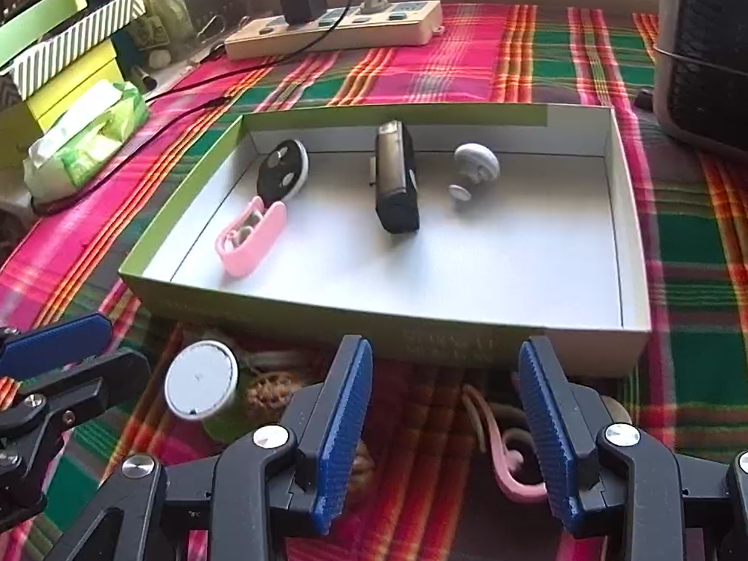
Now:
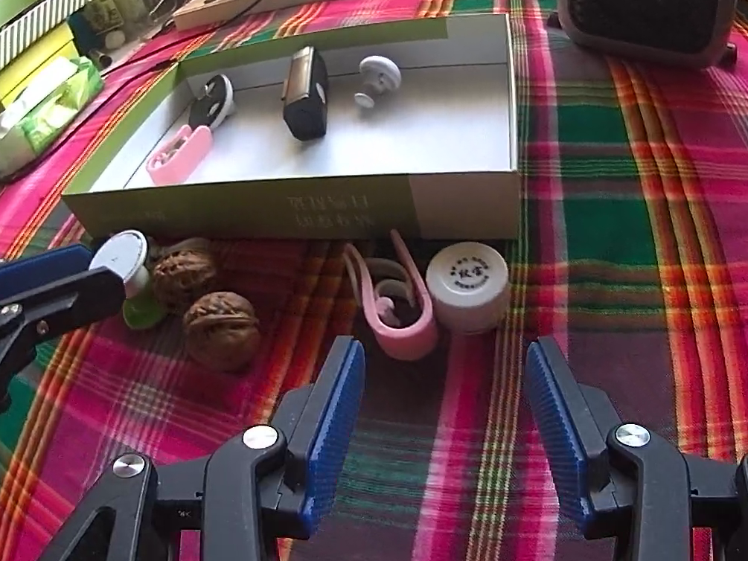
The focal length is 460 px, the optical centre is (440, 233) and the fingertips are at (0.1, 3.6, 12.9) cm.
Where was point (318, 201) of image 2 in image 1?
[438, 338]
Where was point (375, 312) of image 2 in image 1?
[505, 467]
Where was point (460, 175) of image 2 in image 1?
[594, 333]
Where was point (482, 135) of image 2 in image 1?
[588, 249]
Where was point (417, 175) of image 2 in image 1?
[553, 330]
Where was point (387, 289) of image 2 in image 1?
[513, 439]
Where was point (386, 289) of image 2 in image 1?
[512, 440]
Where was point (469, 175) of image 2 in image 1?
[602, 334]
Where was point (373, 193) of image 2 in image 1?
[500, 339]
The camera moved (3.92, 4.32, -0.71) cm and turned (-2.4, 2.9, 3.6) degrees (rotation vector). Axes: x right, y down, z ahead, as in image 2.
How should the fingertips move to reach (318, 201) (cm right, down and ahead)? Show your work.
Match in image 1: (438, 338)
Lens distortion: small
Corrected for the turn = (438, 338) rotated by (2.4, -2.9, -3.6) degrees = (421, 319)
Parallax in y = 319 - 201 = 118 px
Pixels from centre = 319 - 233 = 86 px
Depth = (focal length * move down - pixels from centre * move ahead) / parallax = (460 * 4.32 - 86 * (-0.71)) / 118 = (1987.2 - (-61.06)) / 118 = 2048.26 / 118 = 17.4 cm
Right of the camera = (x - centre x) * depth / focal length = (318 - 440) * 17.4 / 460 = -4.6 cm
Down from the camera = (y - centre y) * depth / focal length = (201 - 233) * 17.4 / 460 = -1.2 cm
From the fingertips = (right, down, depth) - fingertips = (-4.6, -1.2, 17.4) - (0.1, 3.6, 12.9) = (-4.7, -4.8, 4.5) cm
Would the fingertips close on that exact spot? no
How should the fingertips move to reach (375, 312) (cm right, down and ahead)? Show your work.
Match in image 1: (505, 467)
Lens distortion: too large to triangulate
Estimated depth: about 14.3 cm
Right of the camera = (x - centre x) * depth / focal length = (375 - 440) * 14.3 / 460 = -2.0 cm
Down from the camera = (y - centre y) * depth / focal length = (312 - 233) * 14.3 / 460 = 2.5 cm
From the fingertips = (right, down, depth) - fingertips = (-2.0, 2.5, 14.3) - (0.1, 3.6, 12.9) = (-2.1, -1.1, 1.4) cm
Would the fingertips close on that exact spot? no
